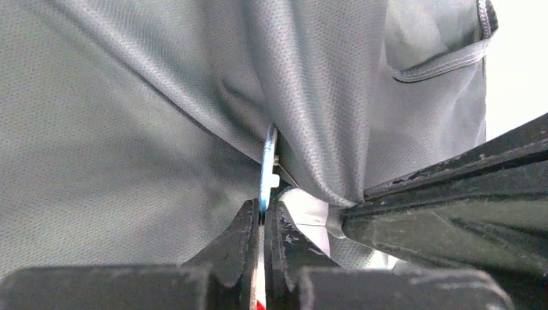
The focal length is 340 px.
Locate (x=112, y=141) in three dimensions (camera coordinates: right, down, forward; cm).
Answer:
(-6.8, -0.6, 14.1)

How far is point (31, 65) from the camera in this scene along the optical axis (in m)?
0.127

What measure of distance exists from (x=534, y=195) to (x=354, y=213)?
0.160 feet

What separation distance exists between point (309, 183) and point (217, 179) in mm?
56

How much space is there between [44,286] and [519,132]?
0.111 m

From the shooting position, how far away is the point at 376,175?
0.184 metres

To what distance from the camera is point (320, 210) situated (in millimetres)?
159

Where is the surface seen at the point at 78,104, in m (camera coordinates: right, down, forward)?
(-0.079, -0.021, 0.135)

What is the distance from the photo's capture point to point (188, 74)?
151mm

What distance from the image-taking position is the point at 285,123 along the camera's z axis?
11.6cm

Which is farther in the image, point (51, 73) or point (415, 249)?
point (51, 73)

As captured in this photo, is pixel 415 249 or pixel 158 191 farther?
pixel 158 191

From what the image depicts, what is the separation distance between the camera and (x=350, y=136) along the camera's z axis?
11.4 centimetres

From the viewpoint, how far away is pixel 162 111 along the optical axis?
15.0 centimetres

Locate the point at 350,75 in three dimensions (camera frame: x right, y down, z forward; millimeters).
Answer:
(26, -26, 113)

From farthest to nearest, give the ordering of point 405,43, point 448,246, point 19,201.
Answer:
1. point 405,43
2. point 19,201
3. point 448,246

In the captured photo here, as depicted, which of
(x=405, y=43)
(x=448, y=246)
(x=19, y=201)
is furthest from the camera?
(x=405, y=43)

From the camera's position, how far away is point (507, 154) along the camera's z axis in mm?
90

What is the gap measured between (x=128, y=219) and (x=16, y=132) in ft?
0.175

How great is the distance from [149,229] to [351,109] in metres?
0.097

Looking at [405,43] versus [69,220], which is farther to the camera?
[405,43]

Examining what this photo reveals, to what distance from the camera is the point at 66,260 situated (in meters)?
0.131

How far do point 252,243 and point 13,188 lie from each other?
0.328 feet
